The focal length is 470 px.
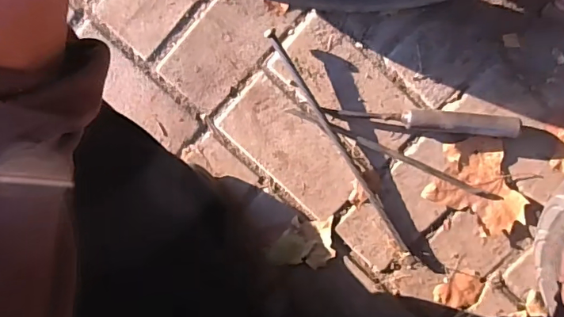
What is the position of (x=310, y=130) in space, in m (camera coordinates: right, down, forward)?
(0.036, -0.035, 0.582)

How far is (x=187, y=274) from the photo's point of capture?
31.1 cm

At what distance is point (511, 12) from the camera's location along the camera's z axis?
541 millimetres

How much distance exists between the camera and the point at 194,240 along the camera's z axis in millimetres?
316

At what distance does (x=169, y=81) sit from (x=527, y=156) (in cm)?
44.9

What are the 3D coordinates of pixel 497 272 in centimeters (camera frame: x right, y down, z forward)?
(28.1, 14.8, 60.2)

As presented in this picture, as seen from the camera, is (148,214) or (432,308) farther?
(432,308)

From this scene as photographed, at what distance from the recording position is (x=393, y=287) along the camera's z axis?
2.022 ft

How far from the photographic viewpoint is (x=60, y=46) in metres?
0.174

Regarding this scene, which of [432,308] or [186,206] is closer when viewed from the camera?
[186,206]

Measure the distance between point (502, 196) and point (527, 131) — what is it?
85 mm

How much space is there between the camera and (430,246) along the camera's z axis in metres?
0.599

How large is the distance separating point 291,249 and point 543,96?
359 mm

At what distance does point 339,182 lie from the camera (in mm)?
591

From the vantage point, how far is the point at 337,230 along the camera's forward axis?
60.5 cm

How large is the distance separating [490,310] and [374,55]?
14.39 inches

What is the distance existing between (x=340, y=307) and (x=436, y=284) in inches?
5.15

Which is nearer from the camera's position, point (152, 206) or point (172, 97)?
point (152, 206)

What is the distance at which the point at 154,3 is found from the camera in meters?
0.576

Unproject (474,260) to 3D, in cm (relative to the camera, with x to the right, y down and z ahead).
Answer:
(25.0, 13.2, 60.0)

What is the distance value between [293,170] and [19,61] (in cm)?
45.9
